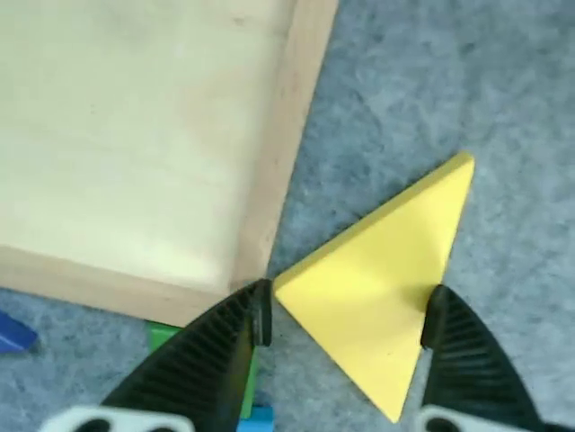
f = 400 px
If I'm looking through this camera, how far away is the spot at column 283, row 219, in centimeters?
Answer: 12.2 centimeters
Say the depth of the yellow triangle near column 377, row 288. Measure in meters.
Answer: 0.119 meters
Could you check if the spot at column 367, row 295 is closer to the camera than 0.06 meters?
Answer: no
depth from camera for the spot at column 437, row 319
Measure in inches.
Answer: 4.1 inches
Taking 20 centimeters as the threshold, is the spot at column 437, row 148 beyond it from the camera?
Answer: no
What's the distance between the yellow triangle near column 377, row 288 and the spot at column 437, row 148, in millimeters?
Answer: 43 millimeters
